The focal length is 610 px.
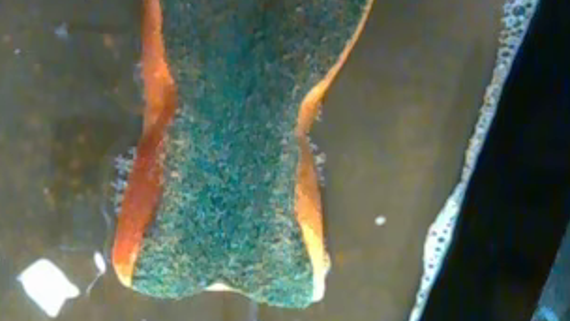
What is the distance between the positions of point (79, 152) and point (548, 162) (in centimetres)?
11.7

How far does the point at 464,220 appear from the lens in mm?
180

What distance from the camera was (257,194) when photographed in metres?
0.141

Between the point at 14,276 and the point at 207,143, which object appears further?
the point at 14,276

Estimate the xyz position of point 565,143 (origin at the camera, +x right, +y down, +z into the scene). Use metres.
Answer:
(0.063, -0.004, 0.156)

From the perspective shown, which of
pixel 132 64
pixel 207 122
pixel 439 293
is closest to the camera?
pixel 207 122

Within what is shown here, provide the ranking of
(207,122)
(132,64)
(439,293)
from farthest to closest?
(439,293) > (132,64) > (207,122)

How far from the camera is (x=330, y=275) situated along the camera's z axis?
17.9cm

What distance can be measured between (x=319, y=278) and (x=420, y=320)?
1.92 inches

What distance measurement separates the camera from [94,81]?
15.7 cm

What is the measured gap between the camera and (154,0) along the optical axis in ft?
0.435

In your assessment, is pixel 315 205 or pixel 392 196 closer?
pixel 315 205

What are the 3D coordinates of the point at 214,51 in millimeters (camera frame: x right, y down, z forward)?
(-16, -24, 134)

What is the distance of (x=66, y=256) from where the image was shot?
16.4cm

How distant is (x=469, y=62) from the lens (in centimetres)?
17.4

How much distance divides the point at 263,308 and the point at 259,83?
72mm

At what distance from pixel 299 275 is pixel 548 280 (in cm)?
5.7

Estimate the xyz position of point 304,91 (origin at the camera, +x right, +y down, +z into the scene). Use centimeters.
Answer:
(0.4, -1.5, 14.0)

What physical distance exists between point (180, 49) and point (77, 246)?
0.223 ft

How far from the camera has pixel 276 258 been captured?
0.478ft

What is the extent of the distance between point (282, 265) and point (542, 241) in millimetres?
61

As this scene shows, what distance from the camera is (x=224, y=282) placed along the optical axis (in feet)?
0.477
